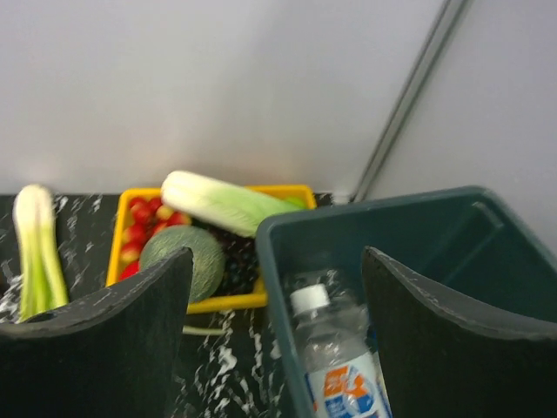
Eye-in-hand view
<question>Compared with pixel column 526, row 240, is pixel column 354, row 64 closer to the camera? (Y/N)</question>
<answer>N.</answer>
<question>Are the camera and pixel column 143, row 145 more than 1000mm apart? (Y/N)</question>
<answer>N.</answer>
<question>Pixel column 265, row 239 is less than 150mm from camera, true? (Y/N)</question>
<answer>N.</answer>
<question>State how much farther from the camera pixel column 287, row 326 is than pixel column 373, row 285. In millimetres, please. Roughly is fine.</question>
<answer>110mm.</answer>
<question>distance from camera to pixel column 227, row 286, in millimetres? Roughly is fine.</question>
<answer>576mm.</answer>
